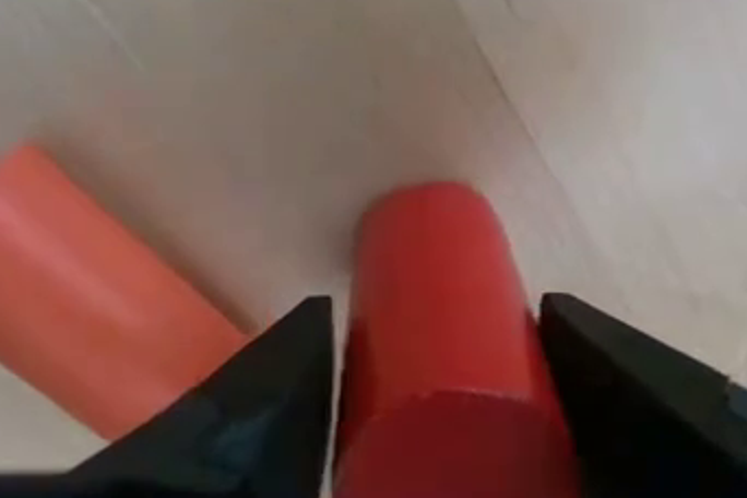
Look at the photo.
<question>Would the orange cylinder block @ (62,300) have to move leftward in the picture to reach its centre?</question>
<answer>no</answer>
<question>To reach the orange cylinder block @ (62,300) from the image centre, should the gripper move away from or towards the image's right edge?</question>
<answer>away from</answer>
